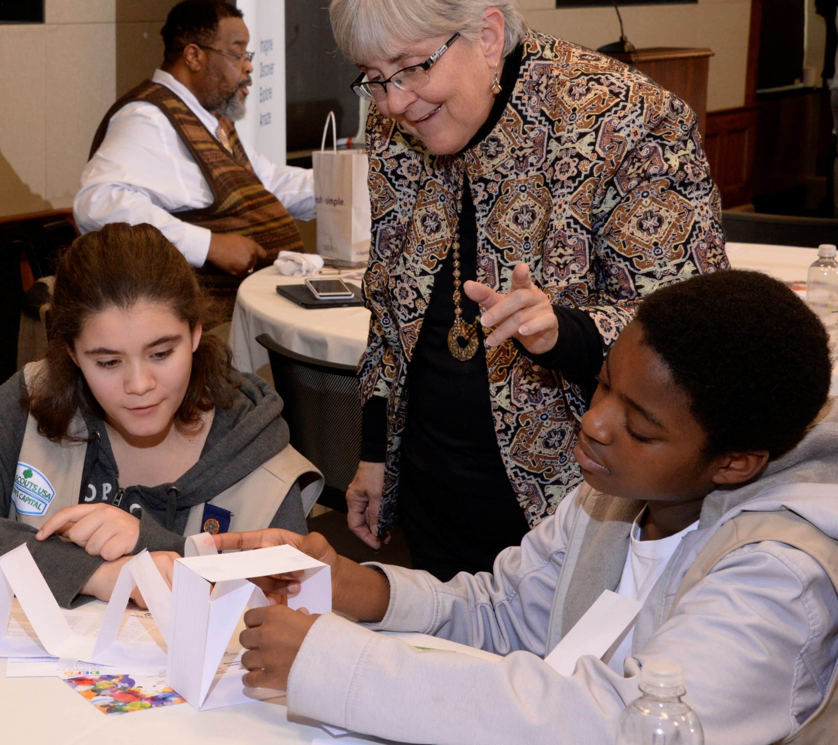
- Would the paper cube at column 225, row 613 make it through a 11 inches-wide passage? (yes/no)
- yes
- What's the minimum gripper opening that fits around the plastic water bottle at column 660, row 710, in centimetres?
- Just about 6.1 centimetres.
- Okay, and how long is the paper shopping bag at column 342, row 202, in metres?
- My estimate is 0.337 metres.
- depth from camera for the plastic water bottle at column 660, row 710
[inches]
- I'd say 53.6 inches.
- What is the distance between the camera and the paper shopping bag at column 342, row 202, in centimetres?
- Somewhere near 339.9 centimetres.
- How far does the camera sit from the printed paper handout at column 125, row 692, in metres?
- About 1.605 metres.
